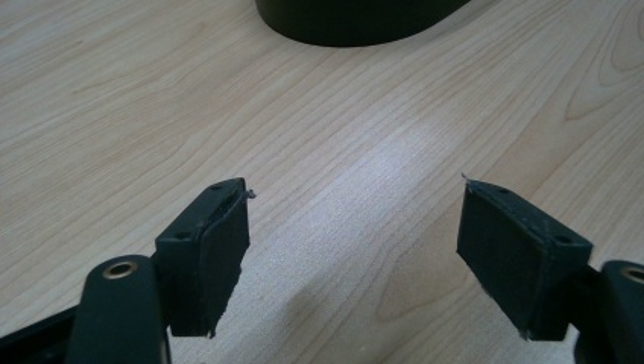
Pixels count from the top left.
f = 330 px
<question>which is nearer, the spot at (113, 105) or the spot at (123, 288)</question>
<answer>The spot at (123, 288)</answer>
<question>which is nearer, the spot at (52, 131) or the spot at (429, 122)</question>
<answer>The spot at (429, 122)</answer>
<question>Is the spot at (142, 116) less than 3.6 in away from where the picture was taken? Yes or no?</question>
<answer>No</answer>
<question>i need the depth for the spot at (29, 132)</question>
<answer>Approx. 7.7 in</answer>
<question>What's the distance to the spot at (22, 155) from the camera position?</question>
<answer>Approx. 7.3 in</answer>
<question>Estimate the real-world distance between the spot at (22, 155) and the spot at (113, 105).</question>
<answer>Approx. 2.2 in</answer>
